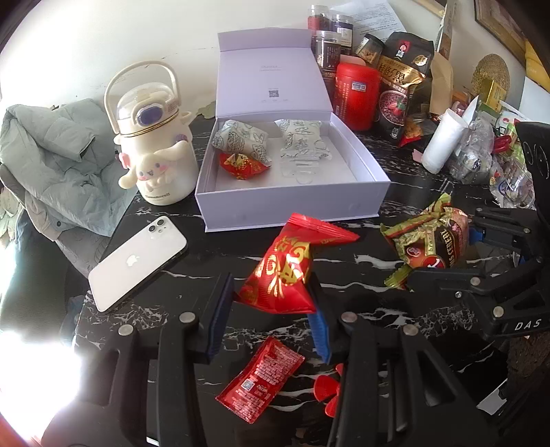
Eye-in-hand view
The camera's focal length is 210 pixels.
[INFO] the surface at [273, 318] range from camera (centimetres): 18.2
[INFO] viewer distance to the surface at [156, 214] (centimetres): 27.6
[INFO] closest to lens, the surface at [377, 86] or the surface at [402, 237]: surface at [402, 237]
[INFO] dist the surface at [435, 262] to the surface at [377, 86] (centimetres): 42.4
